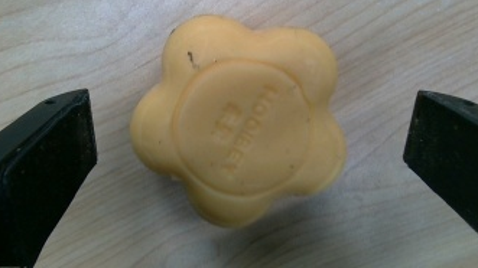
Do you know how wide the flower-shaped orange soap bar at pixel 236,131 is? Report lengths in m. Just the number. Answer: 0.060
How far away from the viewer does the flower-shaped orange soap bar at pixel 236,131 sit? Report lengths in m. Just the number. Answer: 0.086
